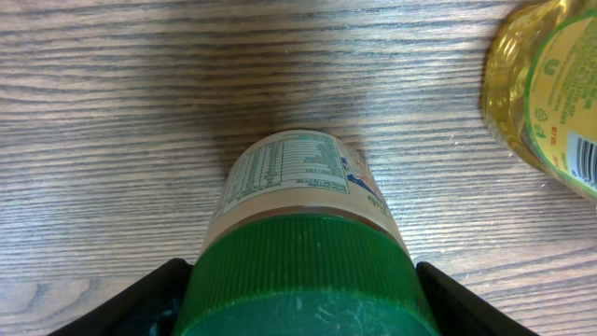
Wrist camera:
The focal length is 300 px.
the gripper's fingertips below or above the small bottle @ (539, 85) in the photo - Below
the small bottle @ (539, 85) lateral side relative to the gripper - Right
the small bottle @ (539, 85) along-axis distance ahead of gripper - 1.0 inches
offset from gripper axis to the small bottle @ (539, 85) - Right by 3.0 inches / up by 2.1 inches
